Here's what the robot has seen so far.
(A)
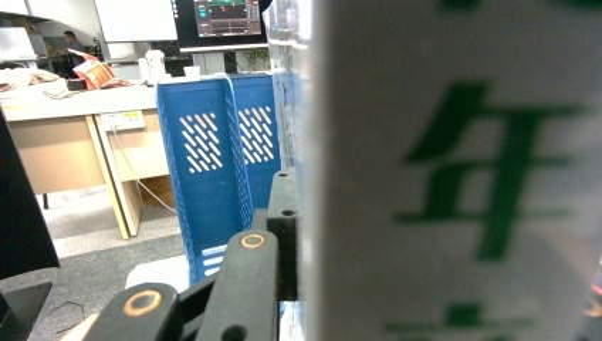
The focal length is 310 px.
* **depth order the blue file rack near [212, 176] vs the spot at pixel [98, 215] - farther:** spot at pixel [98, 215]
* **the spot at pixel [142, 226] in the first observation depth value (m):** 1.75
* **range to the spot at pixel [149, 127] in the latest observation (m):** 1.46
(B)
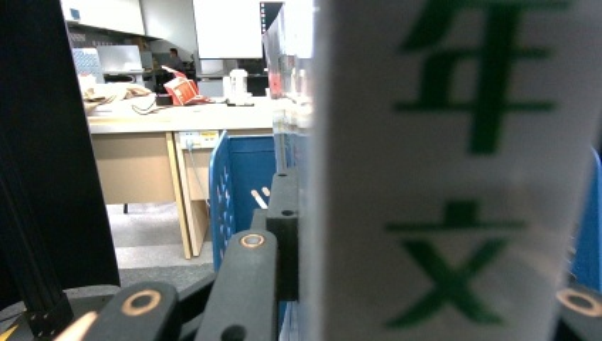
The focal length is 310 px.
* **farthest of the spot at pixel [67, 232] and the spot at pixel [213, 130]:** spot at pixel [213, 130]
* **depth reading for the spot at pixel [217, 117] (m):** 1.35
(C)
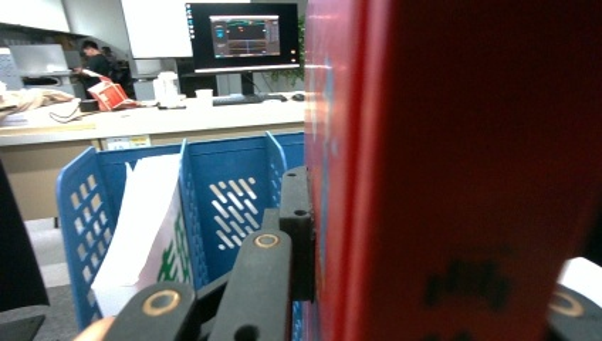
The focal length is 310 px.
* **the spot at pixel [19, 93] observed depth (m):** 1.38
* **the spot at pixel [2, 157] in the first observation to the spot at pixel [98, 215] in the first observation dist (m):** 0.95
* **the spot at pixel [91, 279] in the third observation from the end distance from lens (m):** 1.36
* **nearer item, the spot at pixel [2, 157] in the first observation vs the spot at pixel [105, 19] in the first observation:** spot at pixel [2, 157] in the first observation
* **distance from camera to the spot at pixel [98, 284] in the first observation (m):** 1.33
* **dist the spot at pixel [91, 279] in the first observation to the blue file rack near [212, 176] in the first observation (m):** 1.28
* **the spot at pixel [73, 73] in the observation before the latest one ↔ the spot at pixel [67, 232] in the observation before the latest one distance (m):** 0.55
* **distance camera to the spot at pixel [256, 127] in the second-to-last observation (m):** 1.35
